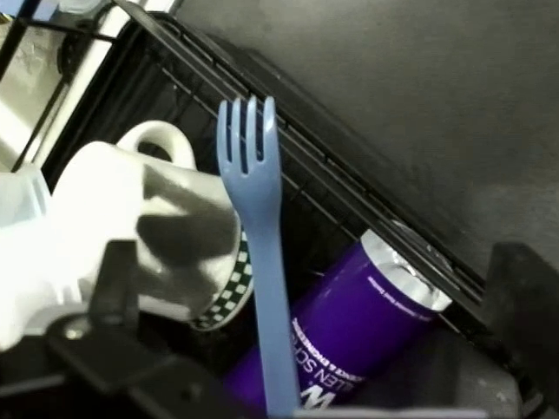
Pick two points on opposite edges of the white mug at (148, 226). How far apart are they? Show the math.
True size ~ 9.4 cm
Endpoints: (117, 144), (183, 320)
Size in the image = sqrt((183 - 117)**2 + (320 - 144)**2) = 188 px
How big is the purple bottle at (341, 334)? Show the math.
True size ~ 7.3 cm
Endpoints: (298, 379), (409, 266)
Size in the image = sqrt((409 - 298)**2 + (379 - 266)**2) = 158 px
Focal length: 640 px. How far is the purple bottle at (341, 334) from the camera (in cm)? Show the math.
Distance from the camera = focal length * true size / size in the image = 640 * 7.3 / 158 = 29.6 cm
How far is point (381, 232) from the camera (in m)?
0.276
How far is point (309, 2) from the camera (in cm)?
37.3
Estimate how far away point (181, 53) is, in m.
0.312
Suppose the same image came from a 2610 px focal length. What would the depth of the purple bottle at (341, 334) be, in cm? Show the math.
Distance from the camera = focal length * true size / size in the image = 2610 * 7.3 / 158 = 120.6 cm
